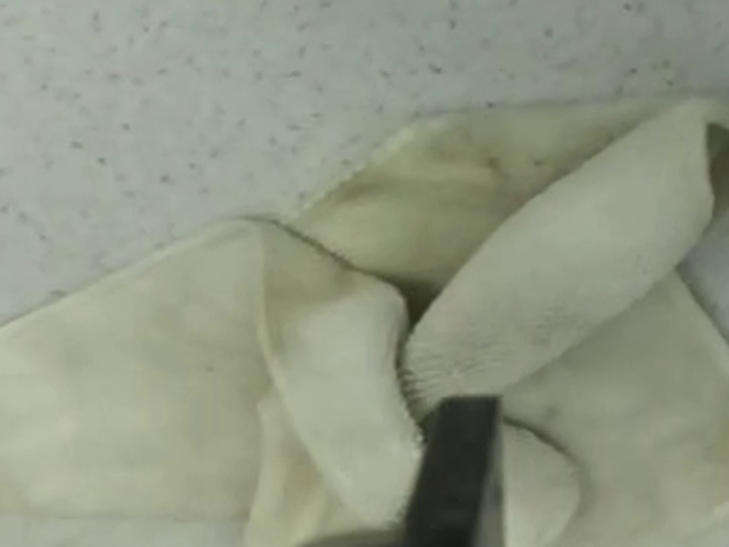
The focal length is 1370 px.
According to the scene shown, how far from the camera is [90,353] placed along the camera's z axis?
36.4 centimetres

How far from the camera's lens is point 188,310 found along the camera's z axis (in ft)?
1.162

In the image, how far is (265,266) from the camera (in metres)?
0.340

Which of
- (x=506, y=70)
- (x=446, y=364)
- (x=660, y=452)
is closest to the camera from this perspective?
(x=506, y=70)

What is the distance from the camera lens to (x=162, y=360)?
1.196ft

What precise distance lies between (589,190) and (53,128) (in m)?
0.122

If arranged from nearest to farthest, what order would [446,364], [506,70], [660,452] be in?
[506,70] < [446,364] < [660,452]

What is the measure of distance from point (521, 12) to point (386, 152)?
46 mm

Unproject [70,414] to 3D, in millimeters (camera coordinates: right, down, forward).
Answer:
(-75, 37, 376)

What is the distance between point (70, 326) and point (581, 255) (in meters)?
0.130

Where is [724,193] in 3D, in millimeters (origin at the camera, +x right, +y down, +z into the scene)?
(87, -19, 325)

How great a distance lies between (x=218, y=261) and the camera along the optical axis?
344 millimetres

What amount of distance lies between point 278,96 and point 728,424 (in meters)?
0.155

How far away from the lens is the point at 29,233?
1.131 feet

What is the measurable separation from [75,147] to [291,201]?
0.050 metres

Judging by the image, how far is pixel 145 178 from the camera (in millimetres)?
336

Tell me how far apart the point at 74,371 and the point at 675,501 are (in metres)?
0.170

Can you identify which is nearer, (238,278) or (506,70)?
(506,70)

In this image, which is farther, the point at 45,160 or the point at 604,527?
the point at 604,527

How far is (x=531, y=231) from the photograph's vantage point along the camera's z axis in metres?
0.313

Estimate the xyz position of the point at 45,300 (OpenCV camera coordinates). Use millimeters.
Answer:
(-77, 7, 357)

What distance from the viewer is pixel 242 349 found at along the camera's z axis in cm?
36.0

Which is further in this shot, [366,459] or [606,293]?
[366,459]
